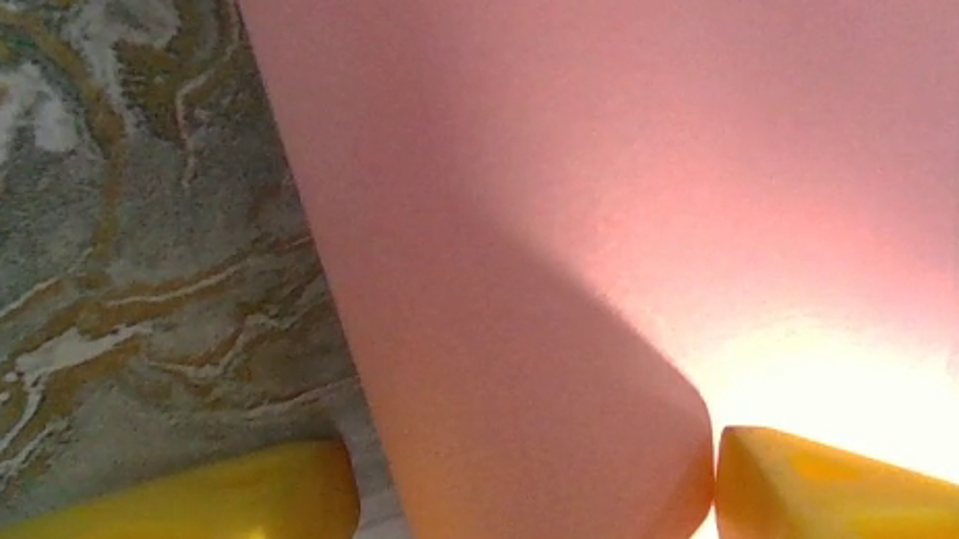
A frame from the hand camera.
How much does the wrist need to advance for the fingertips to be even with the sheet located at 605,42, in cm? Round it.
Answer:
1 centimeter.
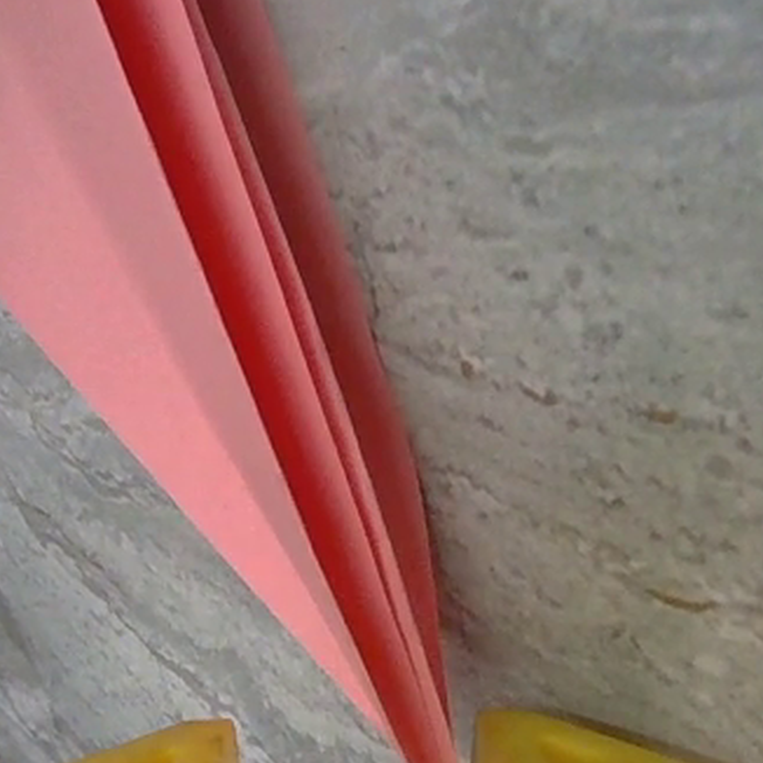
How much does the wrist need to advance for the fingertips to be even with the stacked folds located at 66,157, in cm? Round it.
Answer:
5 centimeters.
